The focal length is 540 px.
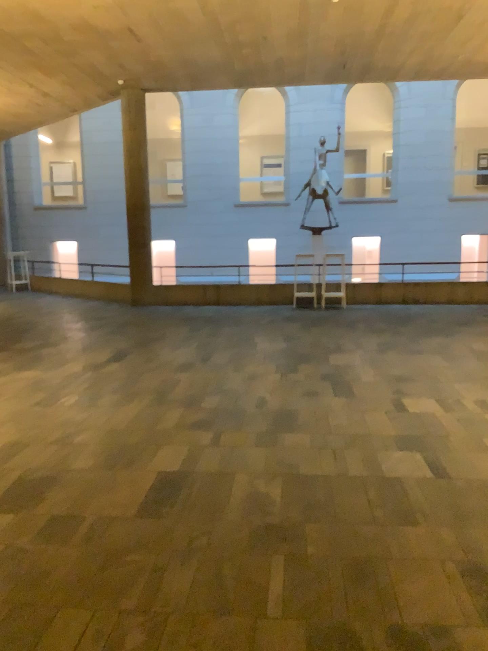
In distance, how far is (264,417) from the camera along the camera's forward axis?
4648mm

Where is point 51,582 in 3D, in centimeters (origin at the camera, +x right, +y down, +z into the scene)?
(-87, 120, 247)

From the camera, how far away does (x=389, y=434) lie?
4.22 meters

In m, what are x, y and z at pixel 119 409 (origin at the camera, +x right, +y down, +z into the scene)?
(-1.10, 0.81, 4.86)

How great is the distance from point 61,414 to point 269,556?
107 inches

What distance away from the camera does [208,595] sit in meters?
2.37

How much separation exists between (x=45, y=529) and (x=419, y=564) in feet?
6.30

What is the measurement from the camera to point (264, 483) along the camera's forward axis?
11.2 feet

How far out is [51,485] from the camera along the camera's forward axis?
3424 millimetres

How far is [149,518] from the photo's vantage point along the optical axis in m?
3.01

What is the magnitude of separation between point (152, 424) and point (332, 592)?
241 centimetres

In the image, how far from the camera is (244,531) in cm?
288

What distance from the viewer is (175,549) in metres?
2.72

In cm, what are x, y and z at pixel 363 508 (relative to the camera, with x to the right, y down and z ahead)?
(69, 108, 310)

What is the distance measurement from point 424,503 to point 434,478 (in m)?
0.37

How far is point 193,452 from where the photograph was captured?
12.8ft
